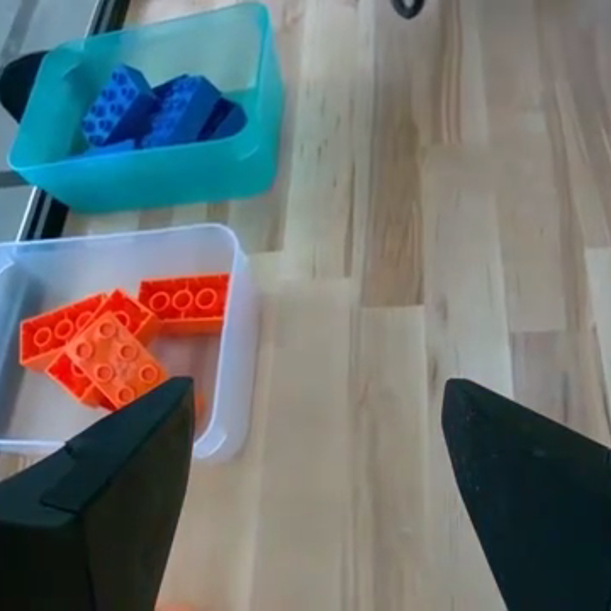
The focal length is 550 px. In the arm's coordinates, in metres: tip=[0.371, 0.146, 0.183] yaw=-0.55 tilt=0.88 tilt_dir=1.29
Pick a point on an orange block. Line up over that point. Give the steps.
Orange block: pixel (185, 299)
Going straight down, the gripper lands at: (421, 523)
Offset right in the image ≈ -0.125 m
Offset up in the image ≈ 0.133 m
Image right, in the arm's axes = (cos(yaw), sin(yaw)) = (cos(-0.55), sin(-0.55)) = (0.853, -0.523)
Image up, in the arm's axes = (-sin(yaw), cos(yaw)) = (0.523, 0.853)
Move = offset right × image right + offset up × image up = -0.125 × (0.853, -0.523) + 0.133 × (0.523, 0.853) = (-0.037, 0.179) m
Goal = tip + move = (0.371, 0.146) + (-0.037, 0.179) = (0.334, 0.325) m
Length of the move = √((-0.037)² + 0.179²) = 0.183 m
Lined up already (within 0.02 m)? 0.183 ≥ 0.02, so no
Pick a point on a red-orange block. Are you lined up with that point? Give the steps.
Red-orange block: pixel (107, 350)
Going straight down, the gripper lands at: (421, 523)
Offset right in the image ≈ -0.145 m
Offset up in the image ≈ 0.083 m
Image right, in the arm's axes = (cos(yaw), sin(yaw)) = (cos(-0.55), sin(-0.55)) = (0.853, -0.523)
Image up, in the arm's axes = (-sin(yaw), cos(yaw)) = (0.523, 0.853)
Move = offset right × image right + offset up × image up = -0.145 × (0.853, -0.523) + 0.083 × (0.523, 0.853) = (-0.080, 0.147) m
Goal = tip + move = (0.371, 0.146) + (-0.080, 0.147) = (0.291, 0.293) m
Length of the move = √((-0.080)² + 0.147²) = 0.167 m
Lined up (within 0.02 m)? 0.167 ≥ 0.02, so no
